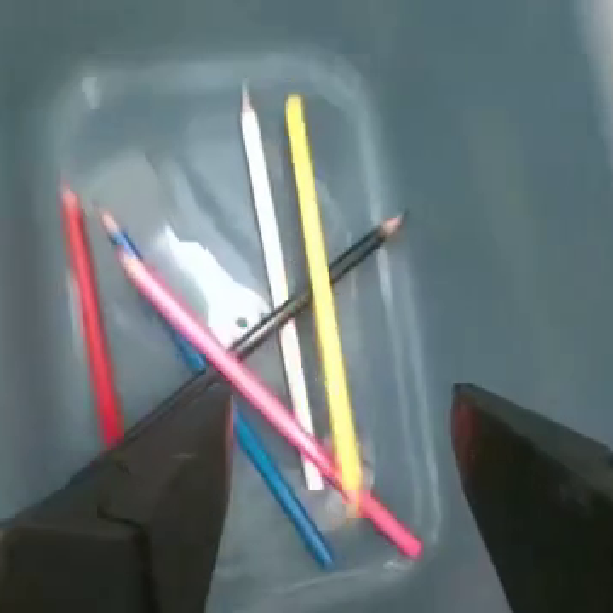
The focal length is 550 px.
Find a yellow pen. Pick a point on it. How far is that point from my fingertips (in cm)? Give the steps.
Where the fingertips would meet: at (342, 404), depth ~ 10.9 cm
Yellow pen: at (339, 401), depth ~ 22.4 cm
Forward = object depth - fingertip depth = 22.4 - 10.9 = 11.5 cm
Right of the fingertips ~ 1.0 cm
Down from the fingertips ~ 1.8 cm
Total distance = sqrt(forward**2 + right**2 + down**2) = sqrt(11.5**2 + 1.0**2 + 1.8**2) = 11.7 cm
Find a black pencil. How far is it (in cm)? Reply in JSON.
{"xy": [368, 244], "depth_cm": 24.0}
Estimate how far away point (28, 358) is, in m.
0.20
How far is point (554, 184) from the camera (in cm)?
16.5
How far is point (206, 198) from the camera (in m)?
0.24
